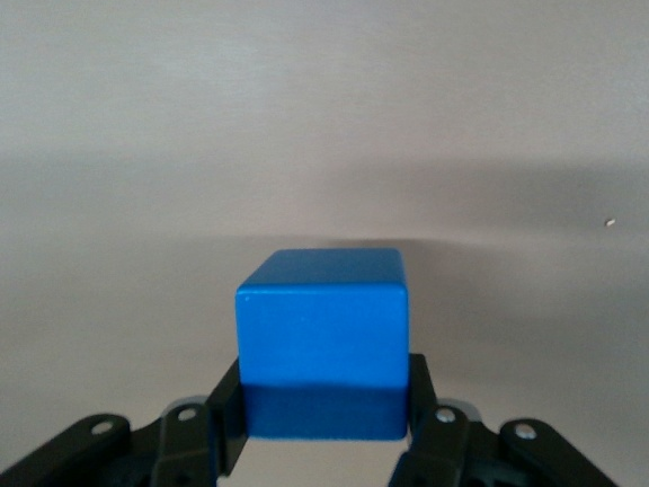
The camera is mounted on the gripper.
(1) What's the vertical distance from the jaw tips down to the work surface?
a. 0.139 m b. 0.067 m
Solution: b
